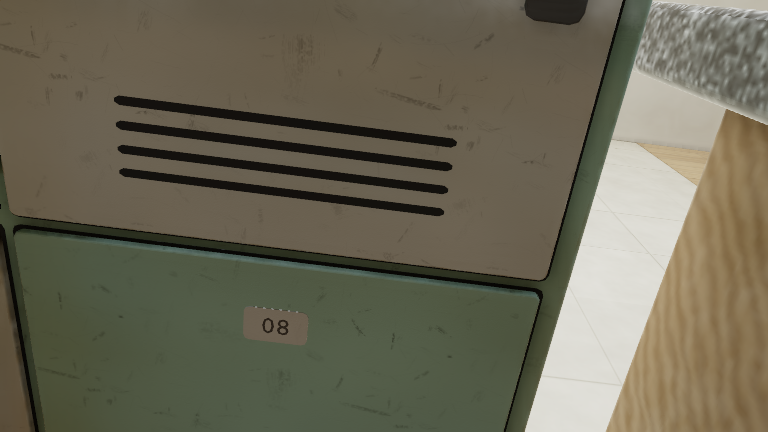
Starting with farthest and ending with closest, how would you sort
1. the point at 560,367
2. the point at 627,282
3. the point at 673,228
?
the point at 673,228, the point at 627,282, the point at 560,367

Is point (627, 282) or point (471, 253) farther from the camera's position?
point (627, 282)

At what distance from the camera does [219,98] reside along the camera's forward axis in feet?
0.771

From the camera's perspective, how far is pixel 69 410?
0.308 meters

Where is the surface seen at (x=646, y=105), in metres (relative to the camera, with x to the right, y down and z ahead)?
(1.957, -0.824, 4.100)

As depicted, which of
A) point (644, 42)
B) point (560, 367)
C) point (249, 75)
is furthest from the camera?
point (560, 367)

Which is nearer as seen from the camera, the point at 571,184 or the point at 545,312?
the point at 571,184

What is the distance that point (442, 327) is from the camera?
277 millimetres

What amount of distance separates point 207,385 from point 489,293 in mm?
159

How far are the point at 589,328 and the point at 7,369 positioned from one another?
5.529 feet

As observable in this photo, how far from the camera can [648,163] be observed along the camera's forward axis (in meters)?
3.700

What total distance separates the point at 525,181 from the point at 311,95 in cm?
10.1

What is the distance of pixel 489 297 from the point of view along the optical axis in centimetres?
27.0

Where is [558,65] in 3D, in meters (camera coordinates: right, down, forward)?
(0.071, -0.062, 0.225)

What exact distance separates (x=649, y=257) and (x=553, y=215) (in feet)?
7.492

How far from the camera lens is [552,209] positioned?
250 mm

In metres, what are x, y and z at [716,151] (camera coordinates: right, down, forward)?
(0.355, -0.069, 0.588)

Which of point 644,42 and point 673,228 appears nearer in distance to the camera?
point 644,42

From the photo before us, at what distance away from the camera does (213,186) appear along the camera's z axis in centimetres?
25.1

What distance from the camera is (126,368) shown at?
0.294 metres

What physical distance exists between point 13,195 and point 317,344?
0.160 m

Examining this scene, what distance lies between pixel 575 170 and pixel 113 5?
0.205 meters

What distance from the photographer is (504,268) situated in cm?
26.3
